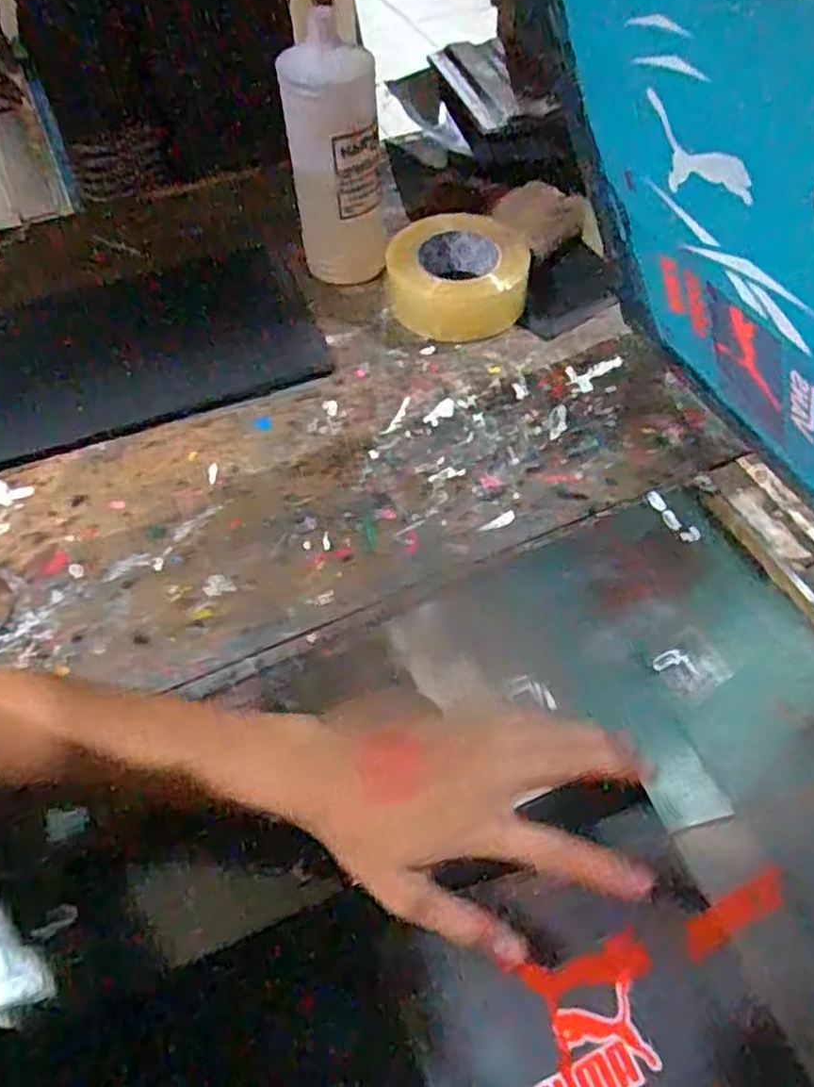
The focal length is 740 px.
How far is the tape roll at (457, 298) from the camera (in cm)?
71.8
